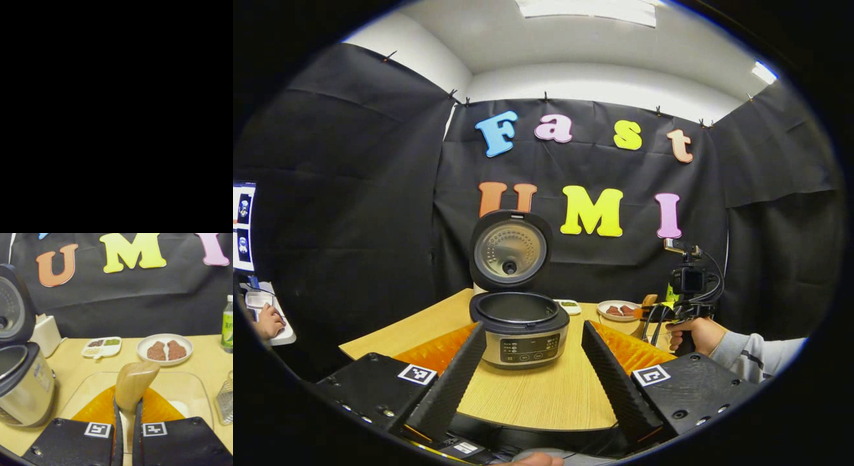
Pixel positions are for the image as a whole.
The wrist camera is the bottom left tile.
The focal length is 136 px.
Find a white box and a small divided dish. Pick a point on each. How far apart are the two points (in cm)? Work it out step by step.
White box: pixel (45, 334), depth ≈ 54.5 cm
Small divided dish: pixel (102, 346), depth ≈ 58.3 cm
Difference across the image ≈ 27.1 cm
Depth difference = 58.3 - 54.5 = 3.8 cm
Total distance = sqrt(difference across the image^2 + depth difference^2) = sqrt(27.1^2 + 3.8^2) = 27.4 cm
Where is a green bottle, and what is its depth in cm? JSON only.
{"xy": [229, 322], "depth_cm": 38.6}
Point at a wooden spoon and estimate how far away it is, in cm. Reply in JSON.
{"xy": [135, 379], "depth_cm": 9.7}
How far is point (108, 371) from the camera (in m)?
0.42
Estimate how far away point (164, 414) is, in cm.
8.2
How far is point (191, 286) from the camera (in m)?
0.65
